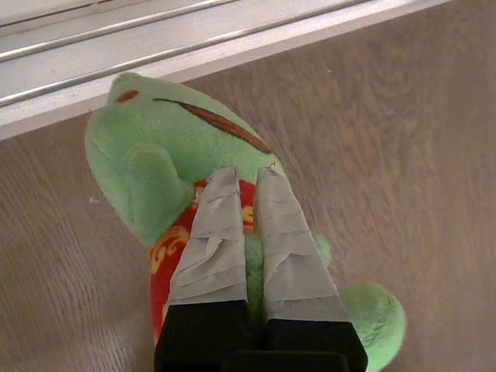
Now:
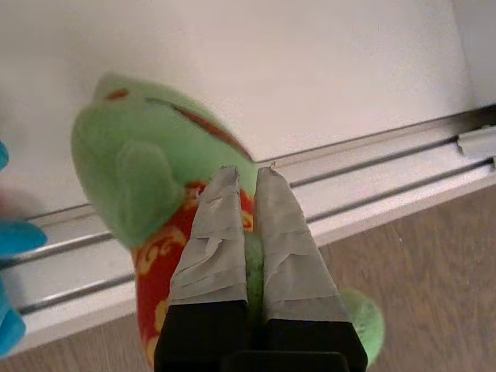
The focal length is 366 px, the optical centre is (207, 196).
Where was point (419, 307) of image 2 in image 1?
[346, 133]
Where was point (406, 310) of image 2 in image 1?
[333, 135]
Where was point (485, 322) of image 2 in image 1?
[406, 147]
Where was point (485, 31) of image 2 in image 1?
out of view
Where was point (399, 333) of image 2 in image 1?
[325, 154]
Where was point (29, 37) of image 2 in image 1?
out of view
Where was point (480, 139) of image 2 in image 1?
out of view
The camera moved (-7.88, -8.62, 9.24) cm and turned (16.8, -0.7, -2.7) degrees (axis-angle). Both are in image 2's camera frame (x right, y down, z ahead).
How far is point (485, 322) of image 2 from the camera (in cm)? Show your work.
Same point in image 1: (406, 147)
Lens distortion: too large to triangulate
Estimated depth: about 63.8 cm
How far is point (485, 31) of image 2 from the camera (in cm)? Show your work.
Same point in image 1: out of view, so can't triangulate
Estimated depth: about 46.8 cm
